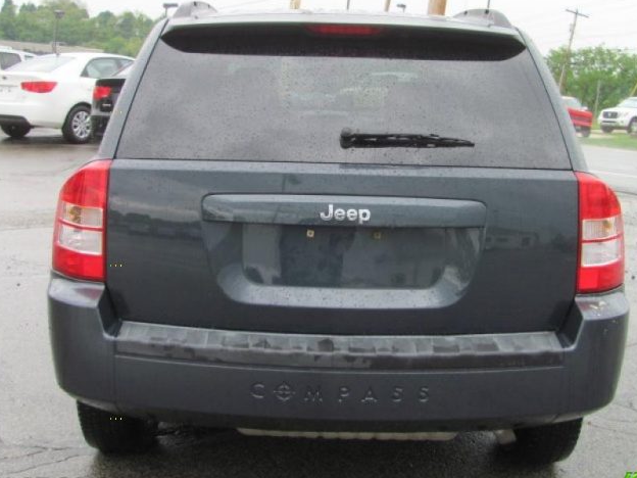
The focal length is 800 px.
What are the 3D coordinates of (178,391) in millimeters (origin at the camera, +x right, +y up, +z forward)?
(-446, -485, 2563)

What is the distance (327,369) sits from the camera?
8.31 feet

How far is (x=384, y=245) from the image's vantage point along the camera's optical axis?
261 centimetres

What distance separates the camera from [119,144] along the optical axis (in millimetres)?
2705

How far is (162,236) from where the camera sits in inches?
103

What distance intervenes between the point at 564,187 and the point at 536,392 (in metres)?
0.68

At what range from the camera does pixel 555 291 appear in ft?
8.76

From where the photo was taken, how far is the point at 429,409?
2.56 m

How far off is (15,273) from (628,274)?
5.13 m

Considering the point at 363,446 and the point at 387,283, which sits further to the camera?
the point at 363,446

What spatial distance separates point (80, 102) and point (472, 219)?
13.7 meters

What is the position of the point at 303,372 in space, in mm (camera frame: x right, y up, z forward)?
(-46, -417, 2530)

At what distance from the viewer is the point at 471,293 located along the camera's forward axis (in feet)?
8.59

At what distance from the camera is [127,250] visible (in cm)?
264

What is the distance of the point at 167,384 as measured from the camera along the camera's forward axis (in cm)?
257

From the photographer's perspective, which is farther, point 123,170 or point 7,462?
point 7,462

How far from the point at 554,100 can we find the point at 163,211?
1.40 metres

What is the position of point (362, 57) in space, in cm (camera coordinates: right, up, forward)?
(16, 64, 280)

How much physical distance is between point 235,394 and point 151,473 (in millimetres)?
900

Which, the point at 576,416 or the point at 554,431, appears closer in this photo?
the point at 576,416

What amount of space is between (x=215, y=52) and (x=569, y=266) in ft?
4.65
